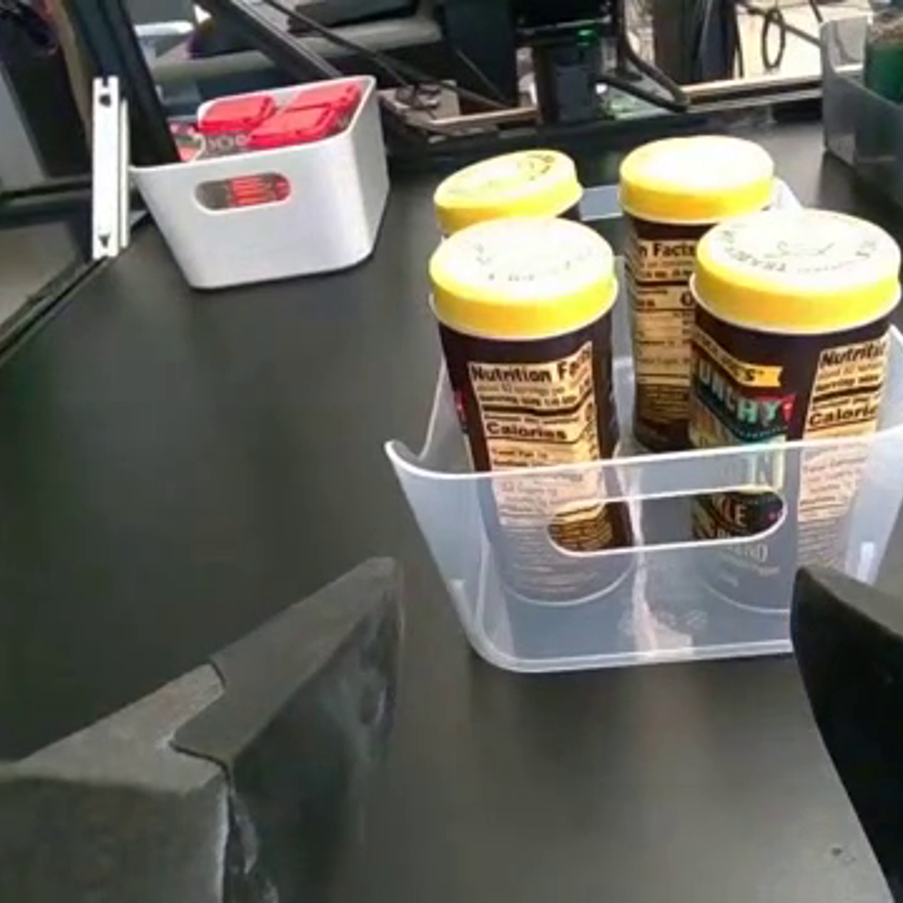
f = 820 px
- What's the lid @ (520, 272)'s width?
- 1.9in
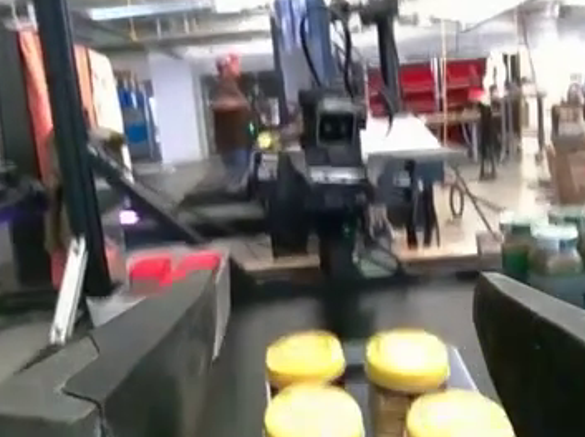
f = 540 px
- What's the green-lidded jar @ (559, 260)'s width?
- 1.7in
